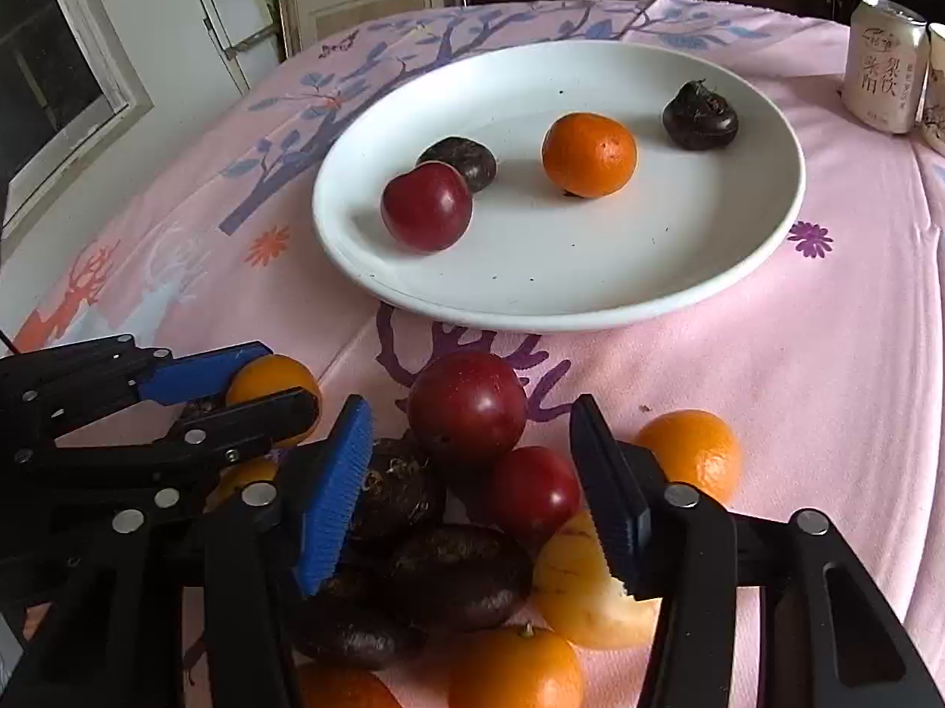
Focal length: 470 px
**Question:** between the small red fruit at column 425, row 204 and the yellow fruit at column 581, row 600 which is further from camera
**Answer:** small red fruit

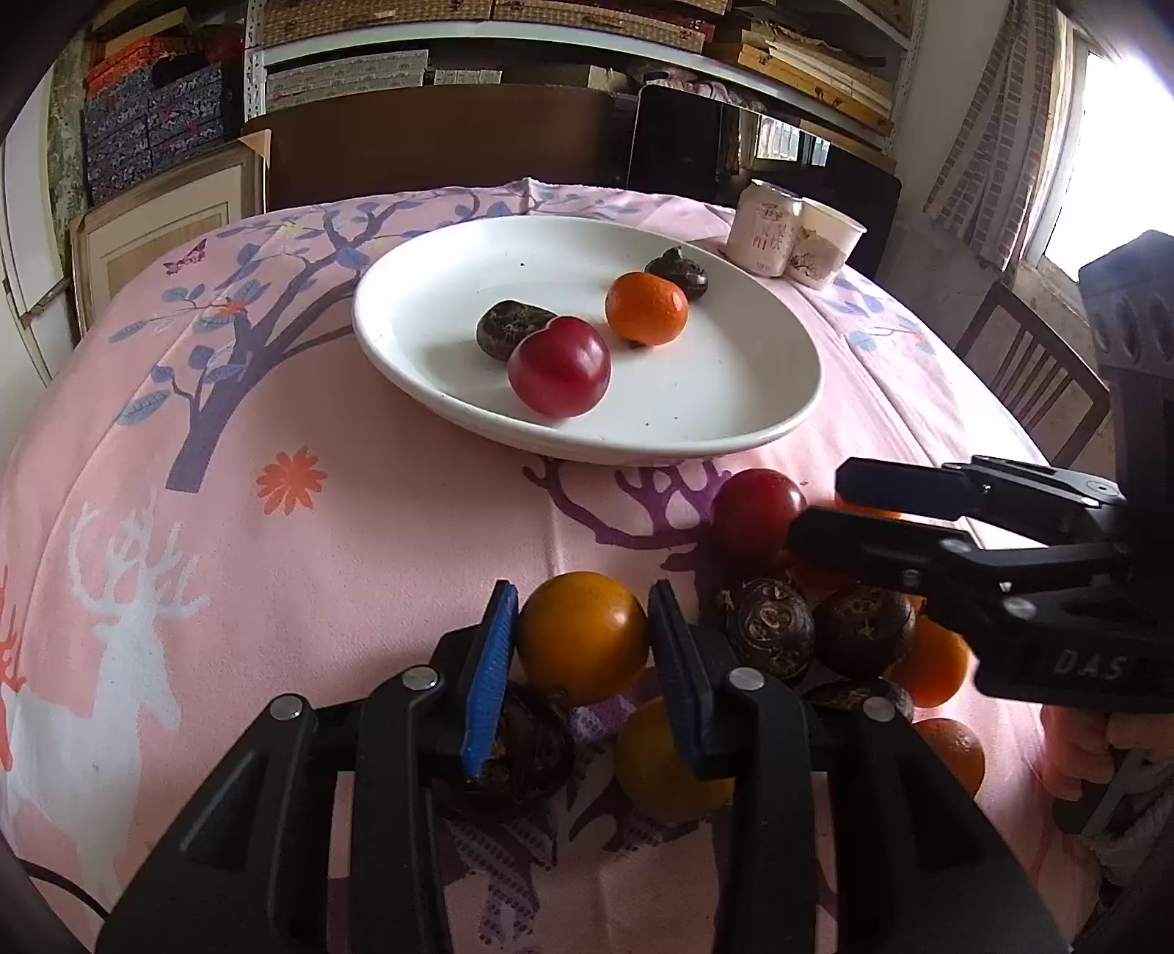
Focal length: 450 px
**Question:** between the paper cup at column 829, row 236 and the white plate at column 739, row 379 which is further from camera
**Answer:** paper cup

